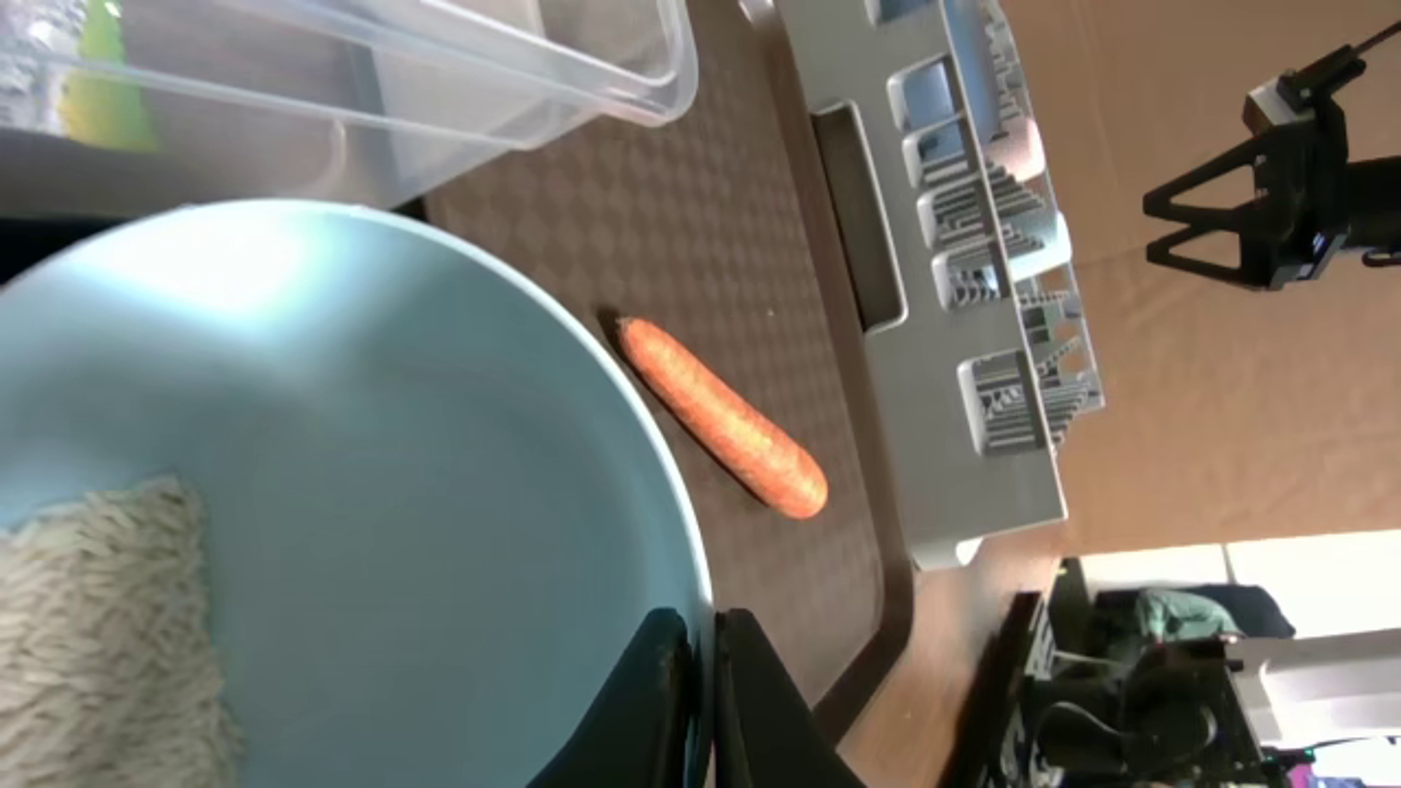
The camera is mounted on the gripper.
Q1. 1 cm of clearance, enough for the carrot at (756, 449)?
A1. no

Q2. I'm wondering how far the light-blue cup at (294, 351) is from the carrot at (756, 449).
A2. about 19.1 cm

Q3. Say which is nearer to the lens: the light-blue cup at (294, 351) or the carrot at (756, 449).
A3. the light-blue cup

